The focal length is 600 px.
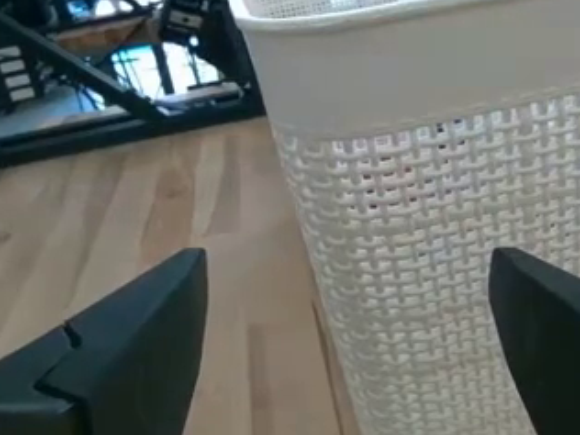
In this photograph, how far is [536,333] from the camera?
90 millimetres

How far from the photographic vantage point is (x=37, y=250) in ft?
1.811

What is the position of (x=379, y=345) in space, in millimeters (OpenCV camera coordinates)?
(26, 37, 175)

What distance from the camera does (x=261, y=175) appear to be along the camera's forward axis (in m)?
0.594

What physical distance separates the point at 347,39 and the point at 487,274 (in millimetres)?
78

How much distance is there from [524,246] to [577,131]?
34 mm

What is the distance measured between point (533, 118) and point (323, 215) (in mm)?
57

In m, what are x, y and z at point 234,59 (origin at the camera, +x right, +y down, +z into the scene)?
(-0.055, -0.156, 0.581)

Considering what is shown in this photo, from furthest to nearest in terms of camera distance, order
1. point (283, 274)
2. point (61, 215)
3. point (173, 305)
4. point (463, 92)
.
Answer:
point (61, 215), point (283, 274), point (463, 92), point (173, 305)

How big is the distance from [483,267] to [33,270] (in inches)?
17.65

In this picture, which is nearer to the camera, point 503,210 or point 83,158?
point 503,210

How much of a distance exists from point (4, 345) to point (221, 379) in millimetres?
183

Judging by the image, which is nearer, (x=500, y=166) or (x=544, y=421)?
(x=544, y=421)

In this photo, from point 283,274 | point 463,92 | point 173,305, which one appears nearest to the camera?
point 173,305

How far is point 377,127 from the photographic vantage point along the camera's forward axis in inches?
5.47

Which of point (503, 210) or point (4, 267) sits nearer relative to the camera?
point (503, 210)

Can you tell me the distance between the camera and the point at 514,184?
0.151m

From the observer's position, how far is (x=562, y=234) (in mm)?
160

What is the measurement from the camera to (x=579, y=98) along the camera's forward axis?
0.140 metres

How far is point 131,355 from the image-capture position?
7.0cm

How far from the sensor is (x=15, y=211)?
64.0 centimetres

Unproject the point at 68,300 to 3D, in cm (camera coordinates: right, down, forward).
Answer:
(-16.8, 6.2, 46.3)

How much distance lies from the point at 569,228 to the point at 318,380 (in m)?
0.197
